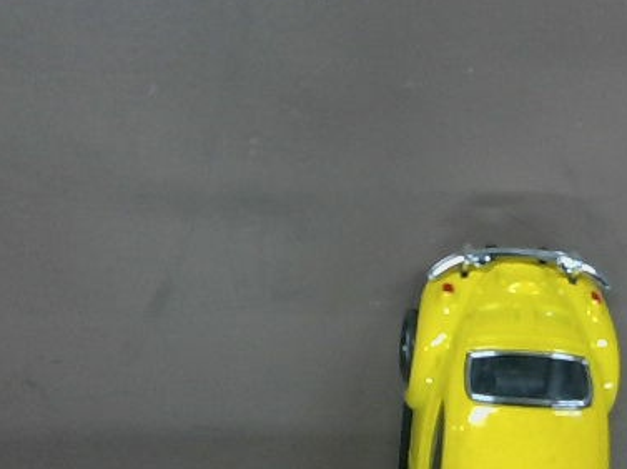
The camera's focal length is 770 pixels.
Of point (409, 313) and point (471, 365), is the latter farther from the camera? (Y/N)

N

What's farther from the viewpoint: point (556, 286) or point (177, 418)?

point (177, 418)

distance from point (409, 313) to point (177, 418)?

6.3 cm

what depth is point (250, 248) at

18.6 cm

Which lies at a shorter distance from the camera: point (529, 383) or point (17, 170)?

point (529, 383)

